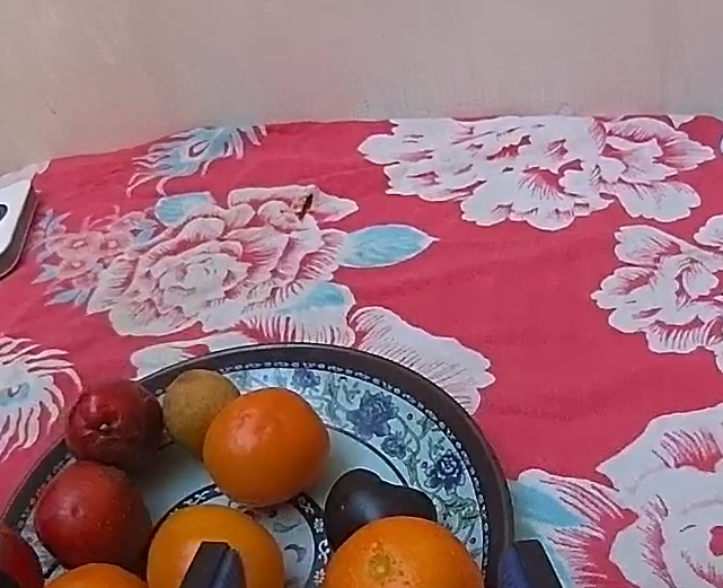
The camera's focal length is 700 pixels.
front-most of pixel (x=326, y=226), pixel (x=597, y=350) ... pixel (x=597, y=350)
lens-to-pixel (x=690, y=192) distance (cm) ... 28.9
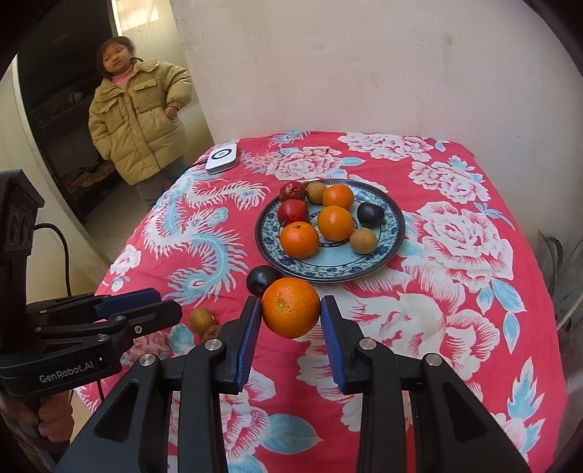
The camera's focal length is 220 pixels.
front-most of pixel (x=300, y=68), pixel (x=398, y=252) ... pixel (x=398, y=252)
lens-to-pixel (x=263, y=359) distance (cm) ... 14.9
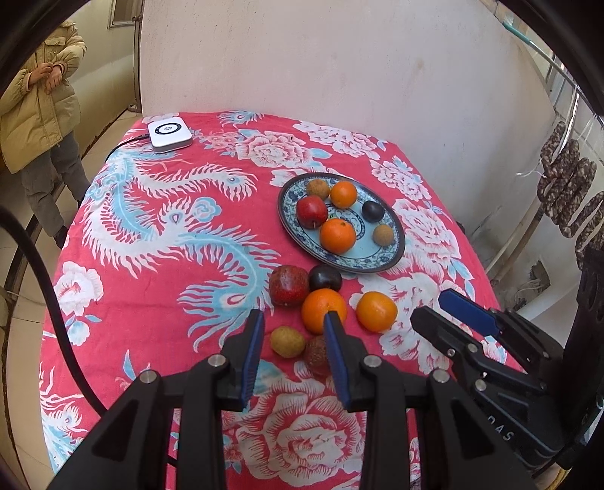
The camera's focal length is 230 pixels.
front-most of pixel (x=233, y=416), pixel (x=450, y=103) ... pixel (x=233, y=416)
lens-to-pixel (x=128, y=247) distance (cm) ... 17.4
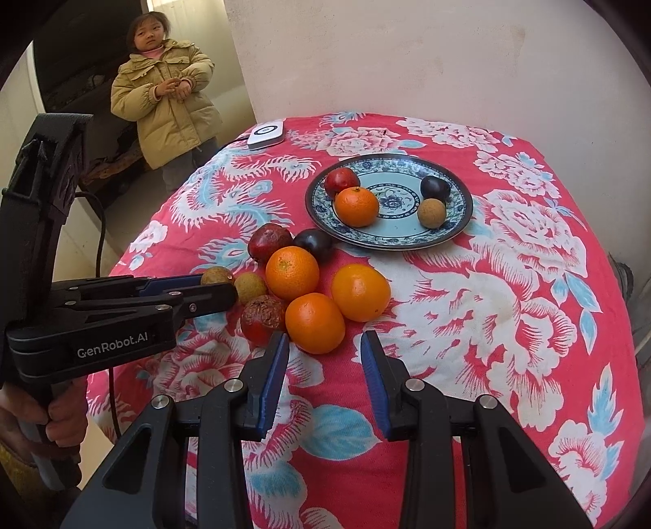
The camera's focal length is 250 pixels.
front-most of pixel (x=276, y=108), pixel (x=158, y=274) ... pixel (x=158, y=274)
lens-to-pixel (x=125, y=213) distance (cm) ... 160.4
